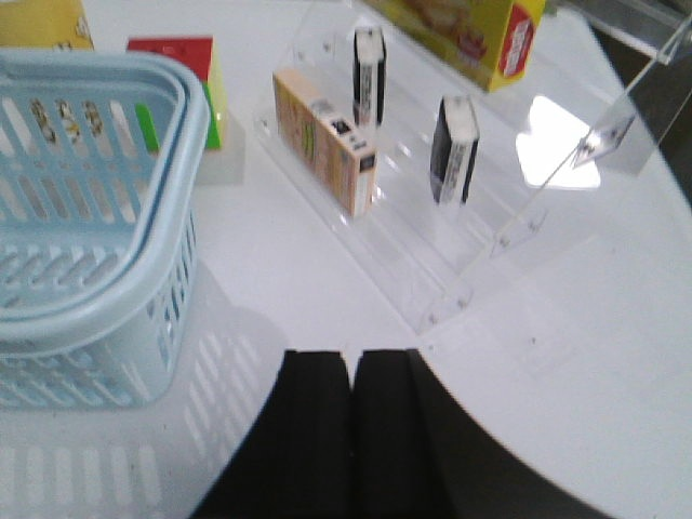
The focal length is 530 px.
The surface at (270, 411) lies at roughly 9.1 cm from the camera.
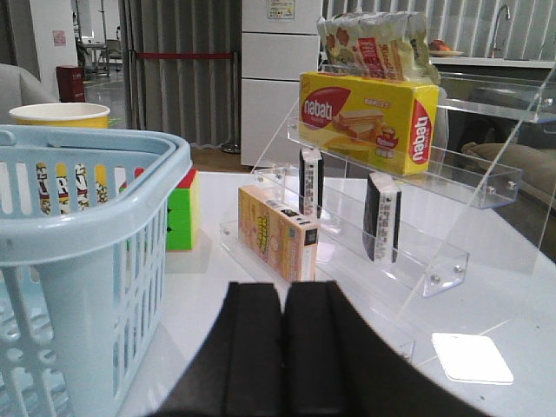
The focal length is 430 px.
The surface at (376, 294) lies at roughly 49.9 cm from the camera.
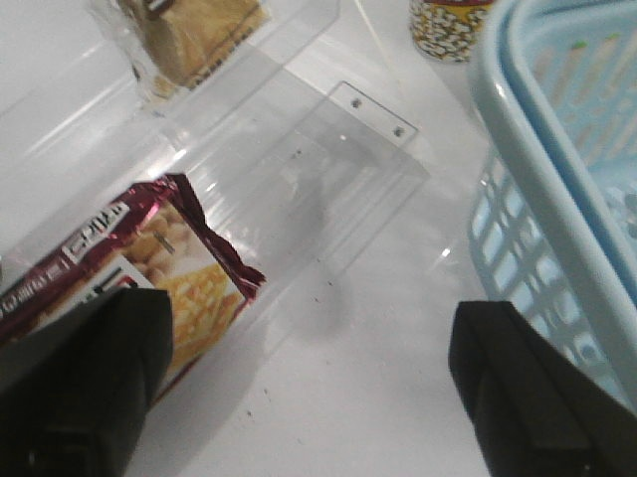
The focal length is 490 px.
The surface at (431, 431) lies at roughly 31.6 cm from the camera.
